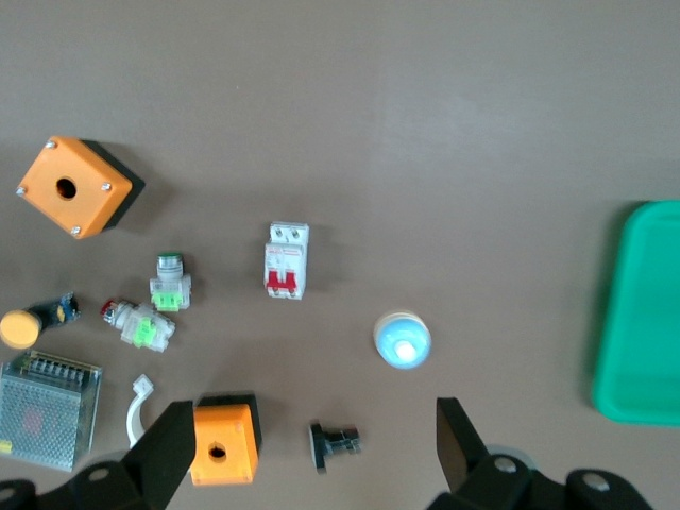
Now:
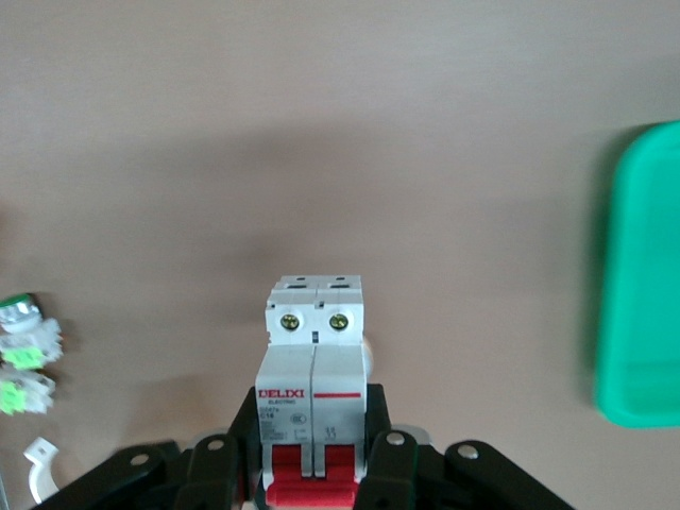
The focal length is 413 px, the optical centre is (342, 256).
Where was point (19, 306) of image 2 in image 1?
[173, 259]
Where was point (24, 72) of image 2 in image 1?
[233, 96]
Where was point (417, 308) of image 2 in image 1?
[469, 308]
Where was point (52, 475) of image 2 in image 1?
[140, 413]
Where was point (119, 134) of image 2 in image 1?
[285, 147]
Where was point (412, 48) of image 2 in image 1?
[500, 126]
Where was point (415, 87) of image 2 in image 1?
[497, 151]
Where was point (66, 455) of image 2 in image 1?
[159, 395]
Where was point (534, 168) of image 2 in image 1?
[568, 218]
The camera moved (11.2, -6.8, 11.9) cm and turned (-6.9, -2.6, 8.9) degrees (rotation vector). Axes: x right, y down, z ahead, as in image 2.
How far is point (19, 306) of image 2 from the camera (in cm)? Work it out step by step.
Match in image 1: (173, 259)
Lens distortion: small
Without the rotation = (173, 259) rotated by (6.9, 2.6, -8.9) degrees = (193, 234)
Parallax in x = 193 - 19 = 174 px
Pixels from centre = 193 - 342 = -149 px
Depth = (focal length * move right - pixels from centre * move ahead) / parallax = (413 * 11.2 - (-149) * 11.9) / 174 = (4625.6 - (-1773.1)) / 174 = 6398.7 / 174 = 36.8 cm
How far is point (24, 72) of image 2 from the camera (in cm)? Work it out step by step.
Match in image 1: (233, 96)
Lens distortion: small
Without the rotation = (233, 96) rotated by (6.9, 2.6, -8.9) degrees = (219, 57)
Parallax in x = 219 - 24 = 195 px
Pixels from centre = 219 - 342 = -123 px
Depth = (focal length * move right - pixels from centre * move ahead) / parallax = (413 * 11.2 - (-123) * 11.9) / 195 = (4625.6 - (-1463.7)) / 195 = 6089.3 / 195 = 31.2 cm
